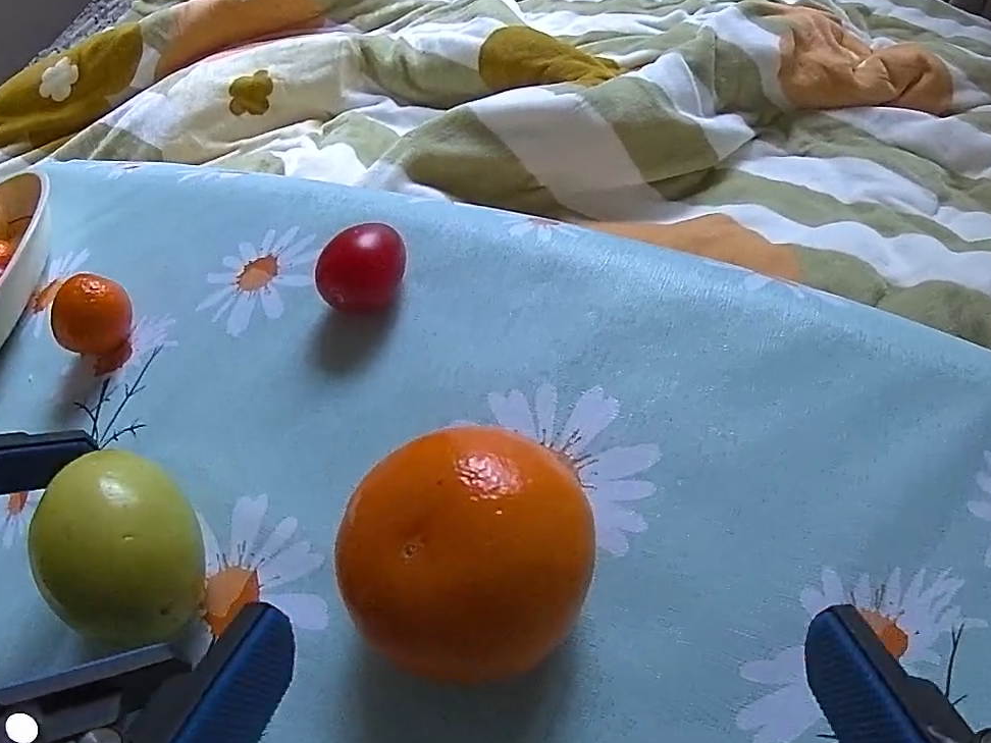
- A crop window starts centred on the image; to bring it closer to the green fruit near (x=114, y=543), should it slide left or right?
= left
- Which direction word would guide someone correctly about where the orange near (x=466, y=543) is relative to the green fruit near (x=114, y=543), left or right?
= right
